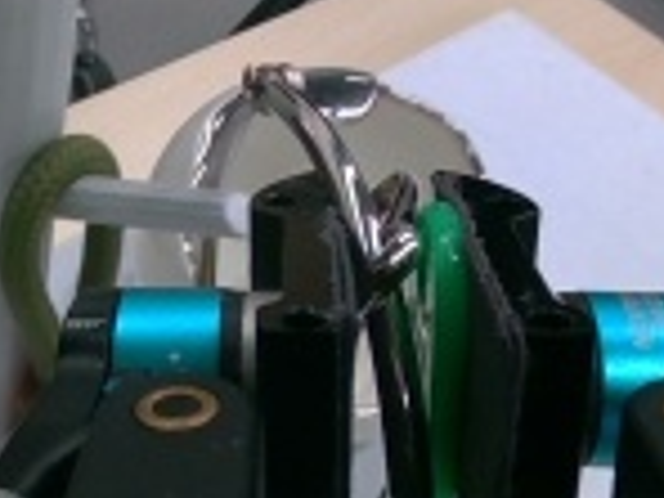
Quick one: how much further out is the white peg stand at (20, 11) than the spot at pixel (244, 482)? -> 2.9 inches
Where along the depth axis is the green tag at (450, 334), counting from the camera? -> 3.7 inches
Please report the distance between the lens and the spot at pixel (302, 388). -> 3.2 inches
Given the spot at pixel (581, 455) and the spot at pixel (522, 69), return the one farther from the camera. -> the spot at pixel (522, 69)
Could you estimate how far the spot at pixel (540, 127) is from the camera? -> 22.0 inches
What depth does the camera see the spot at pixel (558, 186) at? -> 20.7 inches
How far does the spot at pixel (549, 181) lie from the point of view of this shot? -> 20.7 inches
